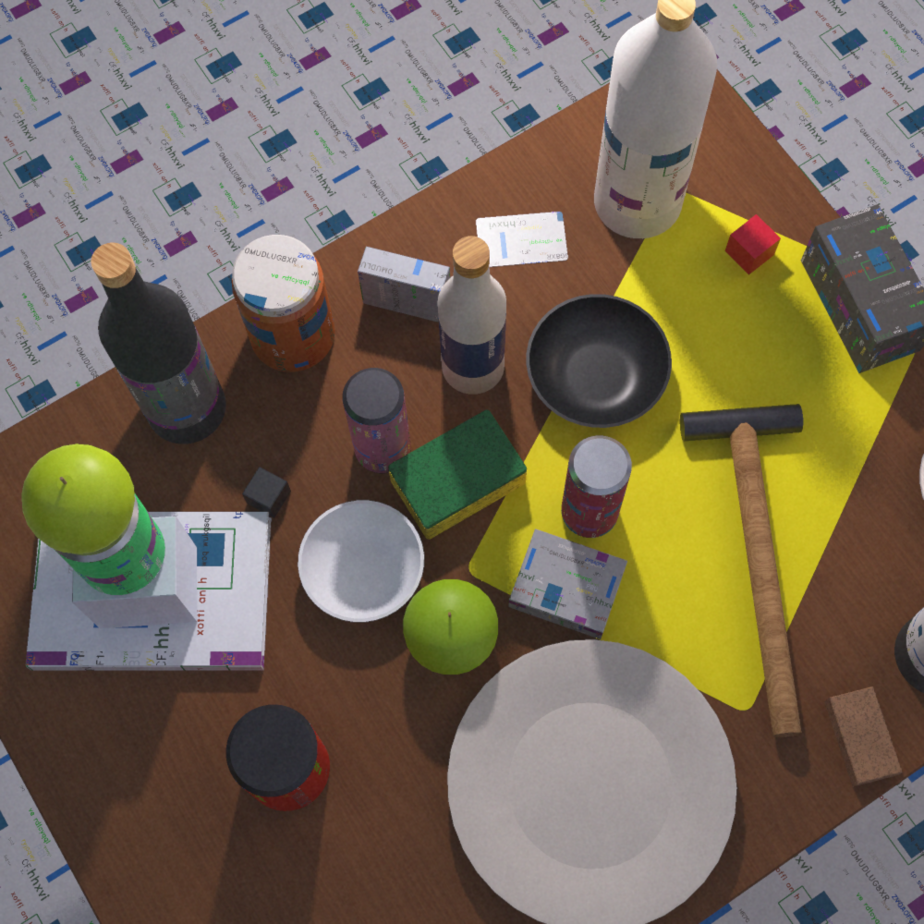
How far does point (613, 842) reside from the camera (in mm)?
1261

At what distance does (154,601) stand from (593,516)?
382mm

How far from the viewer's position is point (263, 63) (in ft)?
8.110

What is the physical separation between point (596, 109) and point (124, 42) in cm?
125.8

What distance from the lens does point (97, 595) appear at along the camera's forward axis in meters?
1.226

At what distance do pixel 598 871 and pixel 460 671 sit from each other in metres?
0.205

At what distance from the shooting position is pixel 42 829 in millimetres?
2058

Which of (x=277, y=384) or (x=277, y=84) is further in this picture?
(x=277, y=84)

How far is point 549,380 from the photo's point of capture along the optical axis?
1.397m

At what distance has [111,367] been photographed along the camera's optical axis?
2.291 meters

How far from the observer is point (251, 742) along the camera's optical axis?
1.188 m

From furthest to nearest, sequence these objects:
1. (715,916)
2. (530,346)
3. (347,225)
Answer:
1. (347,225)
2. (715,916)
3. (530,346)

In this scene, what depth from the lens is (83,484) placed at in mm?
1064

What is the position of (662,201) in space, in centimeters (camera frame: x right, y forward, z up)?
(18.9, 139.3, 24.5)

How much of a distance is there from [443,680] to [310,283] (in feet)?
1.214

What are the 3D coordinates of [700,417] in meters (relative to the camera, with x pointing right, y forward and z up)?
(0.221, 1.366, 0.041)
